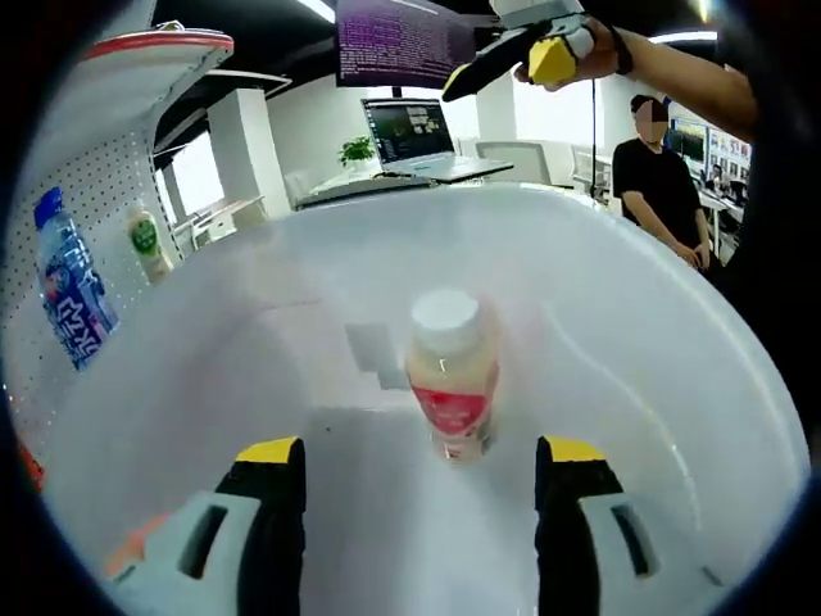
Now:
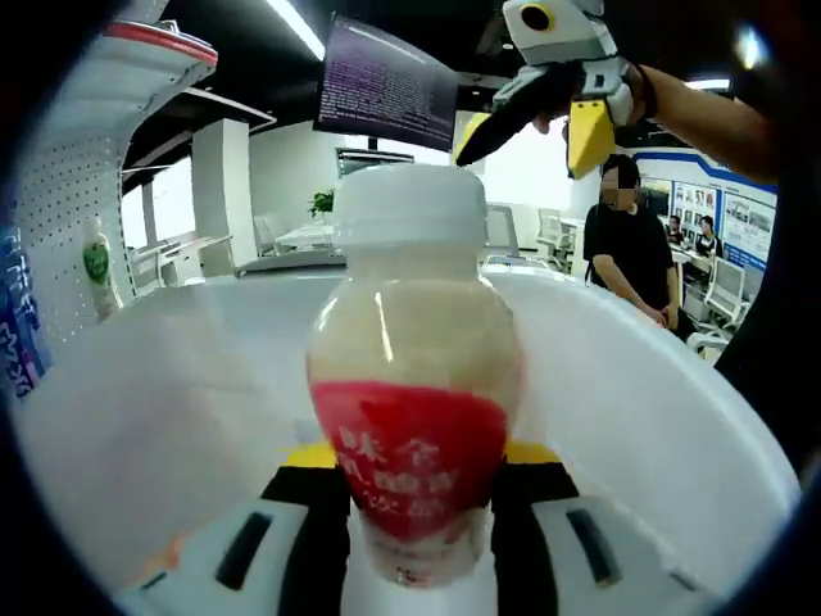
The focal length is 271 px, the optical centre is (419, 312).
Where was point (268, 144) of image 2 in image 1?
[288, 105]
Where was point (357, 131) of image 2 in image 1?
[380, 83]
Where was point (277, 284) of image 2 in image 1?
[336, 211]
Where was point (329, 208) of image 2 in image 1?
[359, 156]
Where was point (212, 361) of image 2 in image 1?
[278, 285]
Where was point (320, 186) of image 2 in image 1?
[348, 136]
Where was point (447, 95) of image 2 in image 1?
[464, 41]
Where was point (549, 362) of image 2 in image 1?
[557, 260]
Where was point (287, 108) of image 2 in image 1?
[302, 68]
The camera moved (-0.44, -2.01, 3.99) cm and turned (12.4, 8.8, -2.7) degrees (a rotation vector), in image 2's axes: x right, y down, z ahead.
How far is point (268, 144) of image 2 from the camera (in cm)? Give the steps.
In image 1: (288, 105)
Lens distortion: too large to triangulate
Estimated depth ≈ 353.2 cm
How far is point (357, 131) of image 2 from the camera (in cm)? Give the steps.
In image 1: (380, 83)
Lens distortion: too large to triangulate
Estimated depth ≈ 56.1 cm
